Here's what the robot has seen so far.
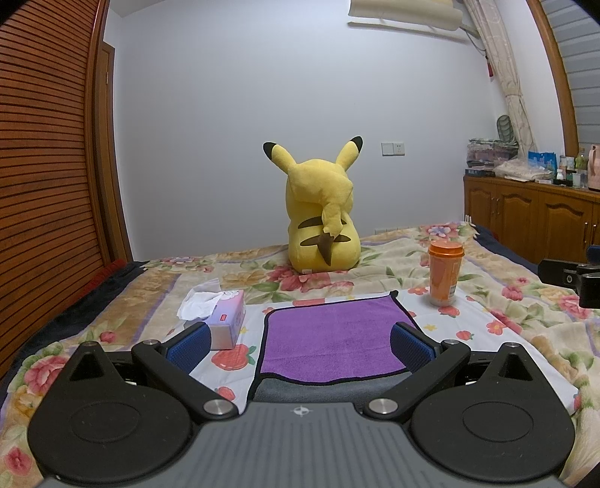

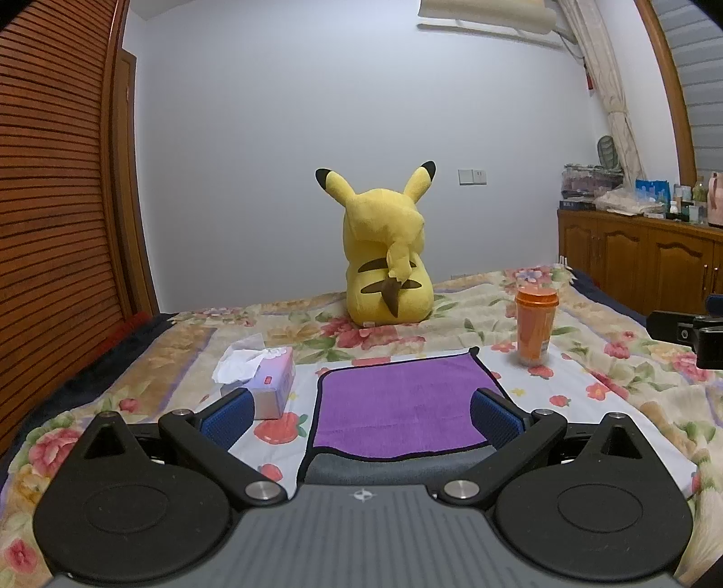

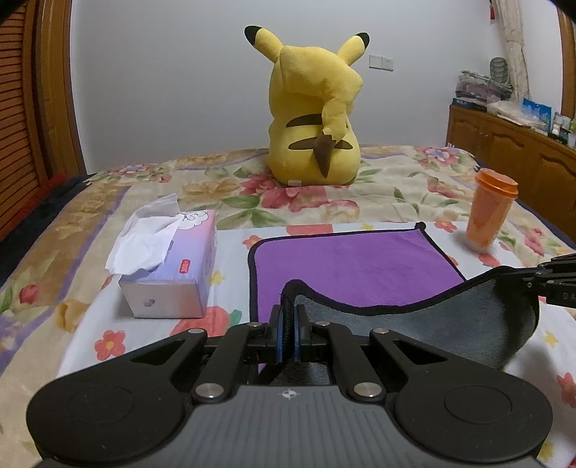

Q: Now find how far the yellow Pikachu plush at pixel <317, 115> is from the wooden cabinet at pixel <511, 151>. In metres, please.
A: 1.32
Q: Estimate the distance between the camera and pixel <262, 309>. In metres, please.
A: 0.29
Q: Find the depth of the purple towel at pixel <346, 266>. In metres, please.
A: 0.35
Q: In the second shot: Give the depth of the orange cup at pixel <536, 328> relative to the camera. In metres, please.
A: 0.54
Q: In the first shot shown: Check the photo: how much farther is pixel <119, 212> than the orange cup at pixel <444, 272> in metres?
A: 1.15
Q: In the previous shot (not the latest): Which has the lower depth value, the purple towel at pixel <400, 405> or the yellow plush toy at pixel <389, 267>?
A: purple towel
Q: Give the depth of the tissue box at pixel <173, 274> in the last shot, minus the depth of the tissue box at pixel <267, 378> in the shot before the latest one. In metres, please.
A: -0.24
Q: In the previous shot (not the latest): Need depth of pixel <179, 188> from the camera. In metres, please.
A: 1.67
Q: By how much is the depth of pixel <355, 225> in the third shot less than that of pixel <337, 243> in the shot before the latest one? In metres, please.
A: 1.40
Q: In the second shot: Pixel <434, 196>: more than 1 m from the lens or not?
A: Yes.
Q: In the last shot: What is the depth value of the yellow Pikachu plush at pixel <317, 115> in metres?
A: 0.56
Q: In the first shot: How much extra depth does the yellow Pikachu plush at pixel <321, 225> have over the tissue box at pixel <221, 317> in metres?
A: 0.36
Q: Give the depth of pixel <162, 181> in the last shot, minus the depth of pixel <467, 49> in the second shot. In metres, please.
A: -0.84
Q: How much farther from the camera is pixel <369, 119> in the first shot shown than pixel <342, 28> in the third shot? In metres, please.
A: 0.53
